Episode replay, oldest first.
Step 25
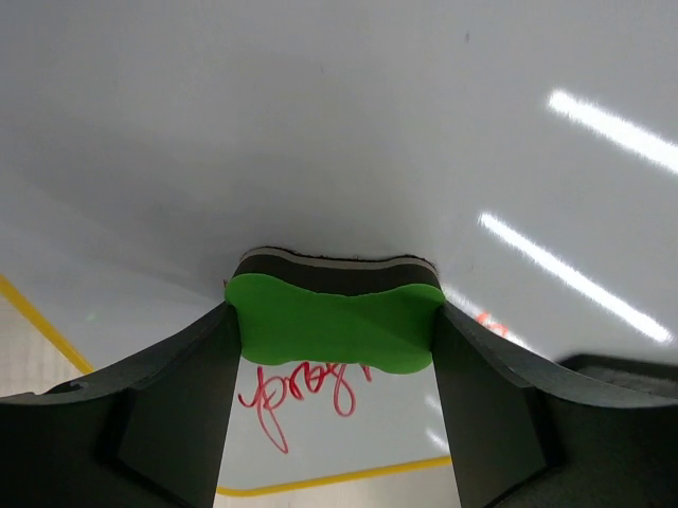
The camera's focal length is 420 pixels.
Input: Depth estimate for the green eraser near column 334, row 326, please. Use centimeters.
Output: ~13.9cm
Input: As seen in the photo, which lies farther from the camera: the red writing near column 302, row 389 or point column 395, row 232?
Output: the red writing near column 302, row 389
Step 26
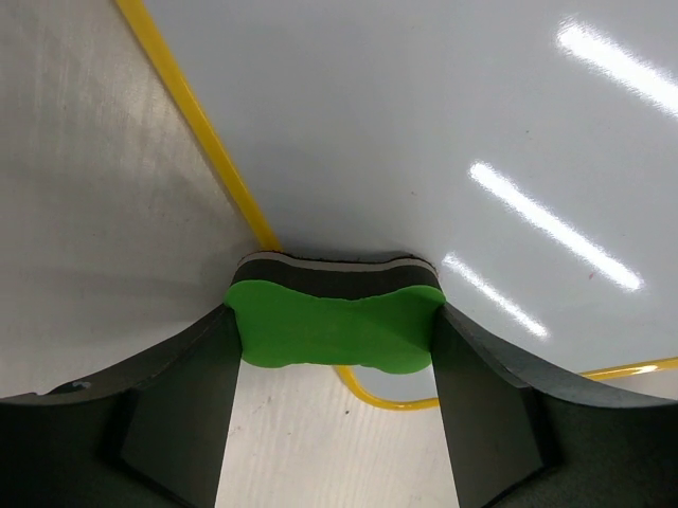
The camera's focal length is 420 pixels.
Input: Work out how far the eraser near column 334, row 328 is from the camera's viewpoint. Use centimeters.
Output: ~13.6cm
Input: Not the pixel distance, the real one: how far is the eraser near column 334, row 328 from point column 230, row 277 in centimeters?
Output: ~4.1cm
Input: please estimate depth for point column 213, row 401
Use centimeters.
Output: ~11.0cm
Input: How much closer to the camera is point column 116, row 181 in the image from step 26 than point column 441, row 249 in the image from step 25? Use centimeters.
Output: 2.8cm
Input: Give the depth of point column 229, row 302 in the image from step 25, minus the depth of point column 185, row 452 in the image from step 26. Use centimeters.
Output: 4.5cm
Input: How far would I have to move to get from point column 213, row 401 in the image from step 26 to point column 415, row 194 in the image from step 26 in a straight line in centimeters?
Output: ~9.4cm
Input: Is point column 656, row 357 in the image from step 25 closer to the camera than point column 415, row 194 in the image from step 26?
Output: nope
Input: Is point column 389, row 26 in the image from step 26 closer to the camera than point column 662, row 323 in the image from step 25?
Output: yep
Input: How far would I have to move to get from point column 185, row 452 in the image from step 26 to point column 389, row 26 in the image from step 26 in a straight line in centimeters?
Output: ~12.9cm
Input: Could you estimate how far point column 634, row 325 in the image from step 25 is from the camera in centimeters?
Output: ~16.5cm
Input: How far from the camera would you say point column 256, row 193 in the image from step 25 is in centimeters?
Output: ~13.7cm
